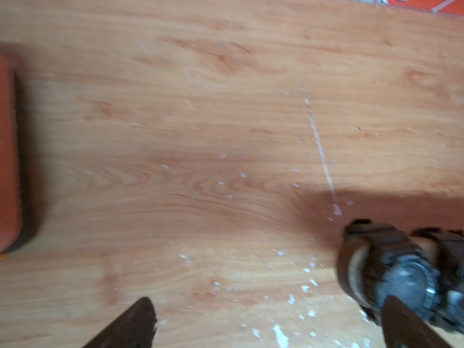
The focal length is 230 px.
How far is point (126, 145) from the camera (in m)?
0.256
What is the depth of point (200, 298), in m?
0.221
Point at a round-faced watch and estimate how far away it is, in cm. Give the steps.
Position in the image: (383, 266)
Opposite edges: (360, 304), (413, 242)
Apparent size = sqrt((413 - 360)^2 + (304 - 242)^2) = 82 px
Real size: about 5.9 cm
Depth = focal length * real size / apparent size = 230 * 5.9 / 82 = 16.5 cm
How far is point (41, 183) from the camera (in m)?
0.227
